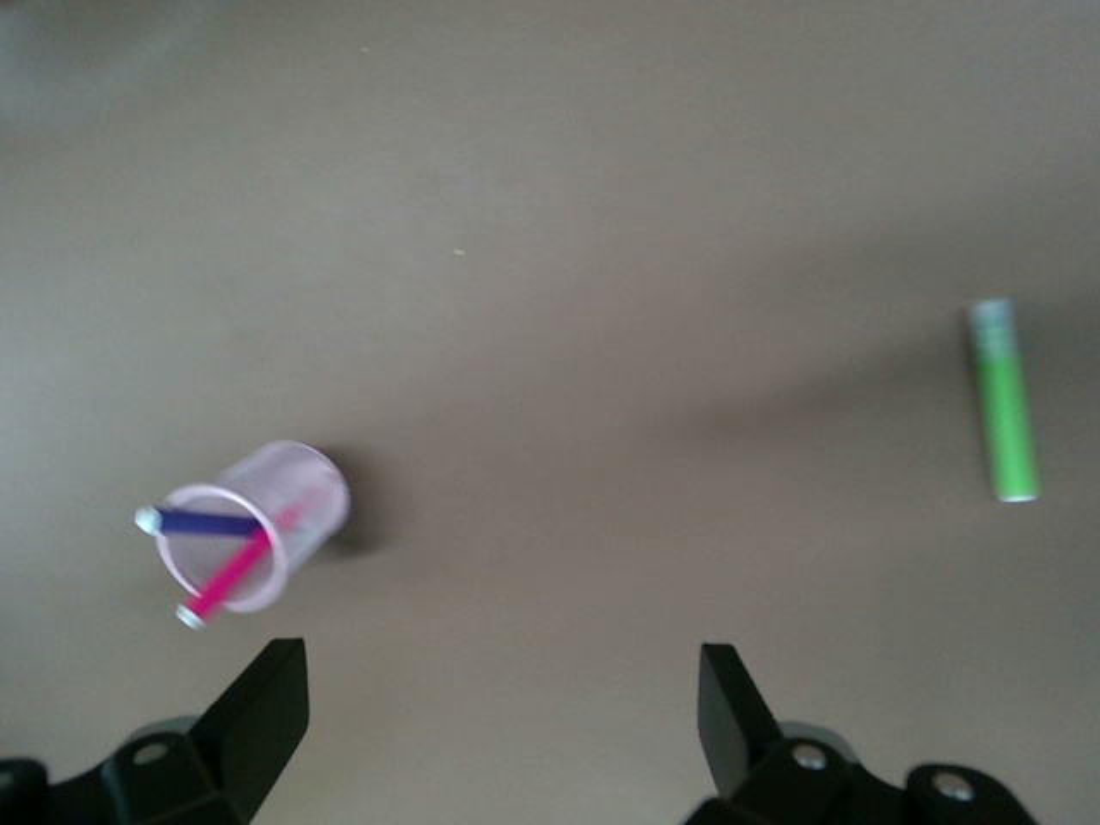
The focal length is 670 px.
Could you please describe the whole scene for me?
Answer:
A plain greyish-beige surface is seen from above, with a pale pinkish cup on the left holding a dark blue and a bright pink pen or marker. A green pen or marker lies by itself on the right. Two black gripper fingers reach in from the bottom edge, and the picture is slightly blurry.
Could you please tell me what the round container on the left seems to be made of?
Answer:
Possibly metal mesh or translucent plastic
What's the camera's distance to the holder at 286,509? (in cm) Answer in JSON.
Answer:
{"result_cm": 44.3}
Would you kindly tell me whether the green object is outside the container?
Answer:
Yes, the green object is lying on the surface, away from the container.
